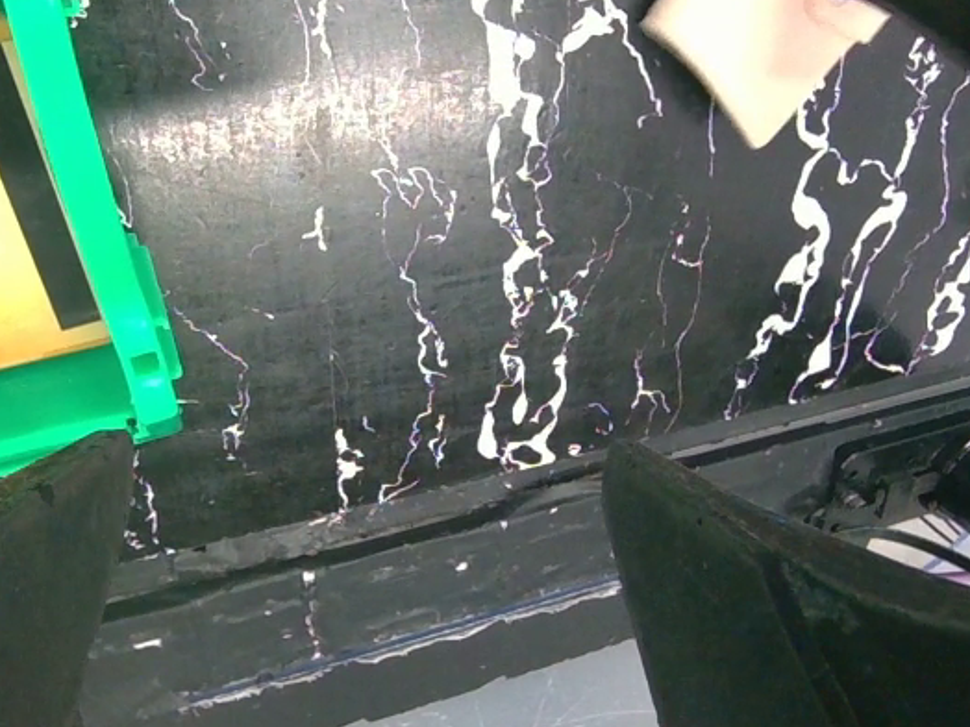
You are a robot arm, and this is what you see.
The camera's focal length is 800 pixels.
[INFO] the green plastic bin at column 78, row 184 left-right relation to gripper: left
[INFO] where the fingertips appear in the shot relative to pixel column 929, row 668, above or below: above
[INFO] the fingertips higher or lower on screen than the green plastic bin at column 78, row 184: lower
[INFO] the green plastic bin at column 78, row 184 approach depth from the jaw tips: 55 mm
